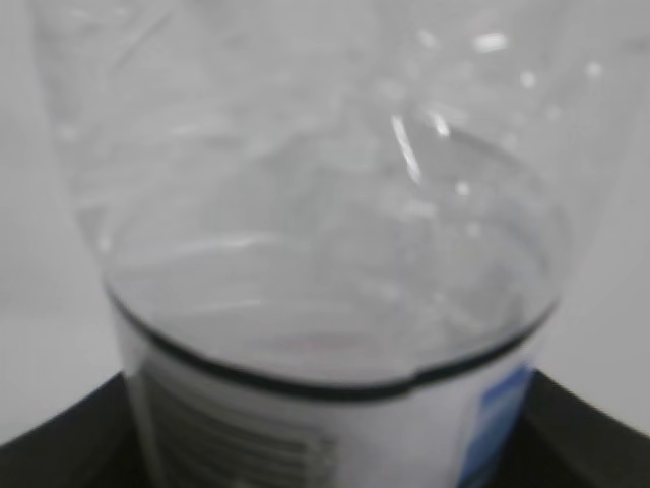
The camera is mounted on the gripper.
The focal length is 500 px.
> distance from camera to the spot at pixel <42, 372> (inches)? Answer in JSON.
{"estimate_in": 12.2}
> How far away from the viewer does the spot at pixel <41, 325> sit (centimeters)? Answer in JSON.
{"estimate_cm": 31.9}
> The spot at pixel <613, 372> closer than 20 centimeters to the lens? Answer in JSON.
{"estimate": false}
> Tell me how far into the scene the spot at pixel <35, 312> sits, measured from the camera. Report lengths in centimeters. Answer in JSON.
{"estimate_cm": 31.8}
